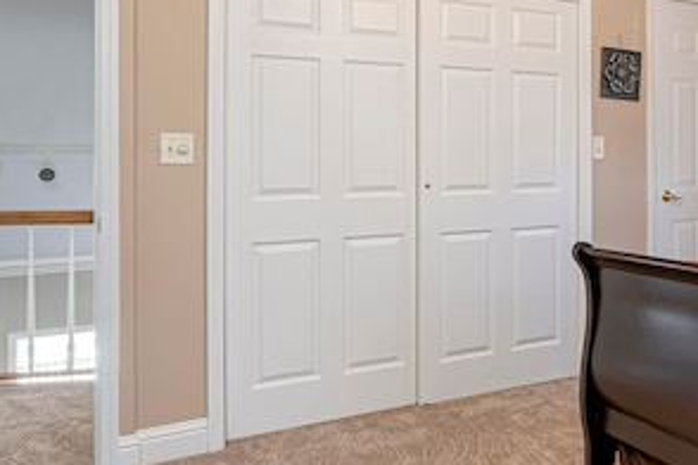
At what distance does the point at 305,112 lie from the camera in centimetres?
325

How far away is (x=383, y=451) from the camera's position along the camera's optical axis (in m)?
2.97

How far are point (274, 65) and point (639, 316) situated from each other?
6.14ft

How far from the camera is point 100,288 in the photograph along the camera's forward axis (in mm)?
2942

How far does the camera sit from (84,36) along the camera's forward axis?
20.2 feet

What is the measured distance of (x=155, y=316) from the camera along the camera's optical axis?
304 centimetres

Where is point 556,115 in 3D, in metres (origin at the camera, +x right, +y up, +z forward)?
(1.06, 0.60, 3.68)

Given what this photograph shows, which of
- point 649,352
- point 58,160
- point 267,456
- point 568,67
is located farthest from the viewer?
point 58,160

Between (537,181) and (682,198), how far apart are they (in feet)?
3.20

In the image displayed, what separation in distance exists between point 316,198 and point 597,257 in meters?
1.42

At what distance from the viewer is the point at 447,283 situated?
11.6 ft

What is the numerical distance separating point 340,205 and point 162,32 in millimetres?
993

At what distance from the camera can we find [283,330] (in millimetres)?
3282

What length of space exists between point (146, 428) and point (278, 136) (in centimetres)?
125

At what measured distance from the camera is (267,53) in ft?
10.4

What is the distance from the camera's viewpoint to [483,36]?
138 inches

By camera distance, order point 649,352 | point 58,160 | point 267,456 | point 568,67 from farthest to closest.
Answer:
point 58,160
point 568,67
point 267,456
point 649,352

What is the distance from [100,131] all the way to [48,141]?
12.1 feet

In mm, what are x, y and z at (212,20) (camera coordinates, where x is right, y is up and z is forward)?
(-517, 836, 3050)

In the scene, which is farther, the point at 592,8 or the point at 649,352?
the point at 592,8

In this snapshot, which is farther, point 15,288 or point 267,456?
point 15,288

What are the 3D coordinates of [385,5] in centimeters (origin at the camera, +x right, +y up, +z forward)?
(18, 102, 335)

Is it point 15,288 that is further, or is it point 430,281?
point 15,288
